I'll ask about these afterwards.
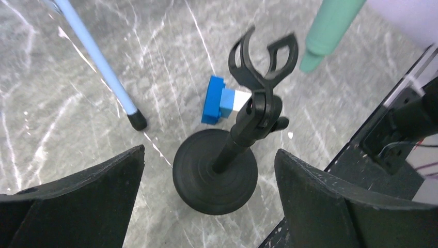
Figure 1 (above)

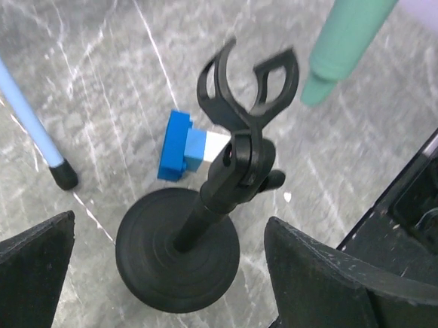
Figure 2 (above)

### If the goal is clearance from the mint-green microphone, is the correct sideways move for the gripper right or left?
left

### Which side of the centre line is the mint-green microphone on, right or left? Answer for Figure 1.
right

